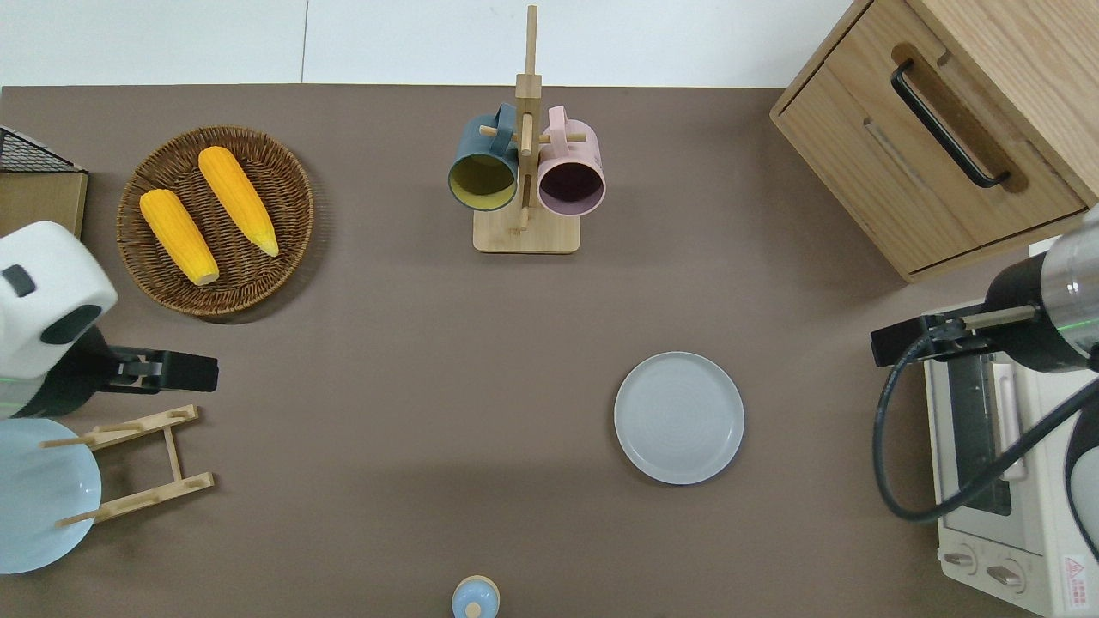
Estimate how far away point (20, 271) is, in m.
0.336
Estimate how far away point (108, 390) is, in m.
0.435
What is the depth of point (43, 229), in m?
0.349
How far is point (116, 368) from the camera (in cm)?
41.9
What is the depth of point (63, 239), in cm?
35.1
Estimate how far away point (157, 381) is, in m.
0.422
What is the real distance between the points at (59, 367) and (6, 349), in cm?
5.3
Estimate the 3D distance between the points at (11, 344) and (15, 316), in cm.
1.6
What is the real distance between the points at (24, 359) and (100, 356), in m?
0.074
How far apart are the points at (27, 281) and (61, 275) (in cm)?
1.6
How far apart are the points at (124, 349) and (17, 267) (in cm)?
12.1
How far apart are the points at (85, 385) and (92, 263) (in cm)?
9.7
